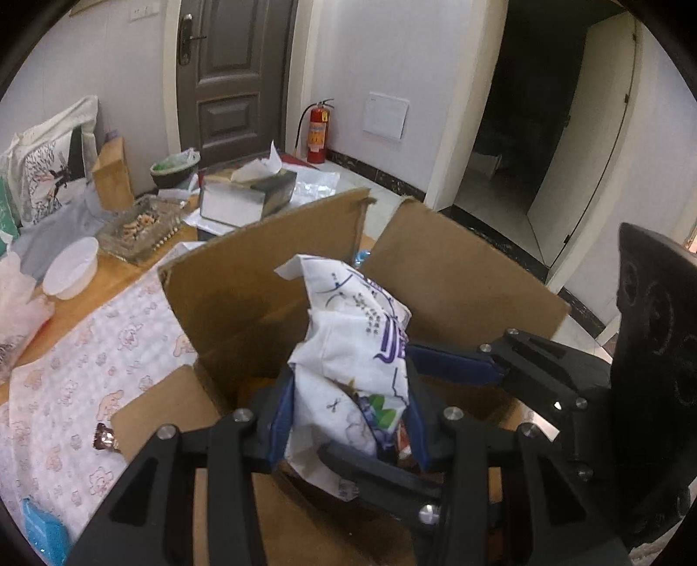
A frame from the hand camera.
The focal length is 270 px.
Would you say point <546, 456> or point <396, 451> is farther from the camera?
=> point <396, 451>
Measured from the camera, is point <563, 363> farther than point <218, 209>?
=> no
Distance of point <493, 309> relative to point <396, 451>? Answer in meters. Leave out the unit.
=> 0.115
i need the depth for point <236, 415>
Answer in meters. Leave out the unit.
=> 0.076
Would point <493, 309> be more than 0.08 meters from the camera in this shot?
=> yes
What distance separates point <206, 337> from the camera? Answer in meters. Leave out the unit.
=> 0.131
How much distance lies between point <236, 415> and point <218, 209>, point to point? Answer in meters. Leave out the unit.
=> 0.321
